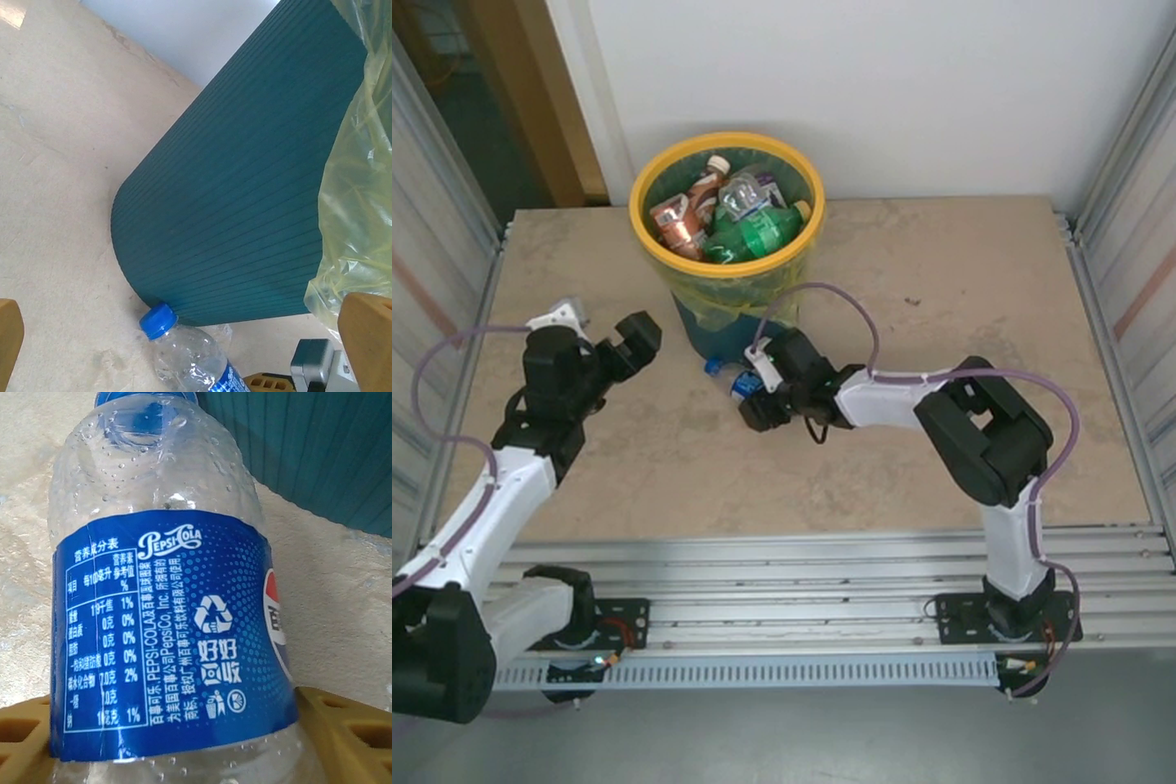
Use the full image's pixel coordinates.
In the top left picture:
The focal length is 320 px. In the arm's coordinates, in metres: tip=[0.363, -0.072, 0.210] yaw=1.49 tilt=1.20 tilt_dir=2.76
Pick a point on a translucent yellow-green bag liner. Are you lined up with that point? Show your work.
Translucent yellow-green bag liner: at (382, 163)
Where the gripper would land, going straight down: (4, 375)
Offset right in the image: about 0.059 m
Offset up in the image: about 0.054 m
Image right, in the arm's axes = (cos(yaw), sin(yaw)) = (cos(1.49), sin(1.49)) = (0.081, 0.997)
Image up, in the arm's axes = (-sin(yaw), cos(yaw)) = (-0.997, 0.081)
Move = offset right * image right + offset up * image up = 0.059 * (0.081, 0.997) + 0.054 * (-0.997, 0.081) = (-0.049, 0.063) m
Goal = tip + move = (0.363, -0.072) + (-0.049, 0.063) = (0.314, -0.009) m
Length of the move = sqrt((-0.049)^2 + 0.063^2) = 0.080 m
Lined up (within 0.02 m)? 0.080 >= 0.02, so no
